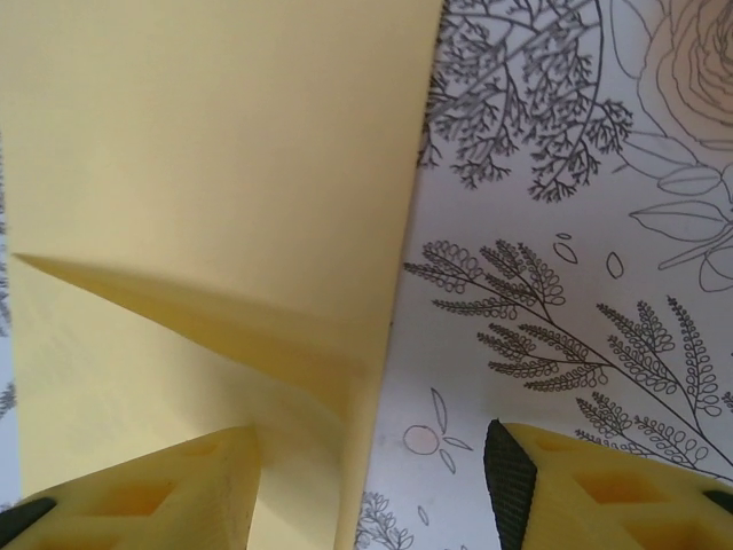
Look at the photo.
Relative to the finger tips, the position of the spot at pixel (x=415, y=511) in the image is lower.
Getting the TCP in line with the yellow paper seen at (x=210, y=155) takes 1.4 in to the left and 2.1 in up.
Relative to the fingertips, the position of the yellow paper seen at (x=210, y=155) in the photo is higher.
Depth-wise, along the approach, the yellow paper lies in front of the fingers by 1.2 in.
